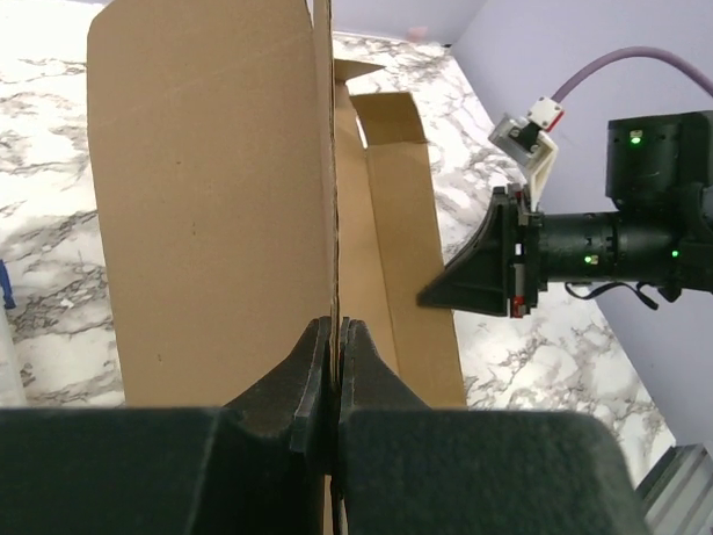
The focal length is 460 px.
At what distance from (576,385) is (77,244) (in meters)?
0.574

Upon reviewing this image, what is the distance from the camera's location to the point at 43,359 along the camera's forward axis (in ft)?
1.035

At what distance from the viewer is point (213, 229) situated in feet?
0.578

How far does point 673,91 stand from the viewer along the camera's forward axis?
1.899 ft

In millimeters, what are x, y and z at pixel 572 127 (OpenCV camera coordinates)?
(327, -213, 684)

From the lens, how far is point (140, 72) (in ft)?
0.597

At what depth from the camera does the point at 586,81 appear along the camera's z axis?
656mm

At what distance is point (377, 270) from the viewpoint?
40.0 cm

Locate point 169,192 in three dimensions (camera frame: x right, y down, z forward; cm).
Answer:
(-7.6, -3.1, 18.5)

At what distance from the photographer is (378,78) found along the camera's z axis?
64.7 centimetres

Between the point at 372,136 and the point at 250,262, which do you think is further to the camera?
the point at 372,136

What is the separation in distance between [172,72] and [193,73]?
0.010 m

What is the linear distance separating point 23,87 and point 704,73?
73.8 cm

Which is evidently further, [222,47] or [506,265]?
[506,265]

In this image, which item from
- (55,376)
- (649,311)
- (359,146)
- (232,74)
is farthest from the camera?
(649,311)

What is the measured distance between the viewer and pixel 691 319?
2.011 feet

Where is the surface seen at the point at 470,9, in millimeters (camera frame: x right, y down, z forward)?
(188, -425, 747)

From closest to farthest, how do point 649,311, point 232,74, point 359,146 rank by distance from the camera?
point 232,74, point 359,146, point 649,311

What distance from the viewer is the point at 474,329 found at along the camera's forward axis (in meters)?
0.530

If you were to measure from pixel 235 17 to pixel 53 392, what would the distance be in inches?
11.14

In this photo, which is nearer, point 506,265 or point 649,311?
point 506,265

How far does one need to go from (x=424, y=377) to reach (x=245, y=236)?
0.944 ft

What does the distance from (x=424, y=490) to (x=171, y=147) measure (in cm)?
18.1
